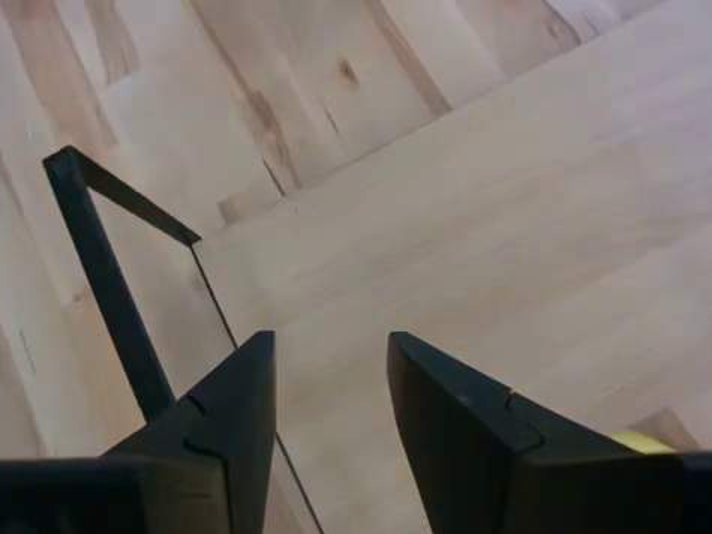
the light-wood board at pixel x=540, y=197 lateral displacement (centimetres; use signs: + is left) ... -12.7
